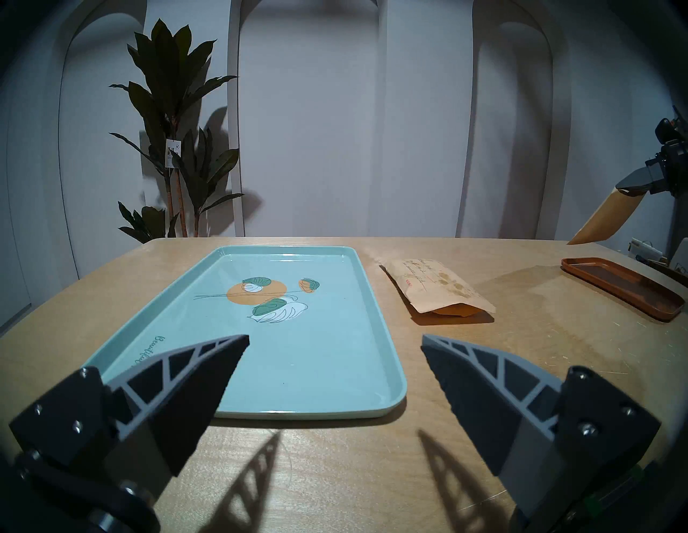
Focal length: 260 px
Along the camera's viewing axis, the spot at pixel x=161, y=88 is 0.90 m out.
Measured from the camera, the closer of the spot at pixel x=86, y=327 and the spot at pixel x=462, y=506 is the spot at pixel x=462, y=506.
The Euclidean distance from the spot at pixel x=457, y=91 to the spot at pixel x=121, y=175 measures 2.03 m.
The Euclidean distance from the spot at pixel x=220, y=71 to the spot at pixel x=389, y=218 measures 1.18 m.
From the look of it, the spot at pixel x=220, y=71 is 1.15 m from the camera.
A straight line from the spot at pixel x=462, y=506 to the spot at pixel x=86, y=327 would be 0.35 m long.
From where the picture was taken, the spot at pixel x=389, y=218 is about 1.52 m away.
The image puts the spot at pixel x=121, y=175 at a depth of 1.40 m.
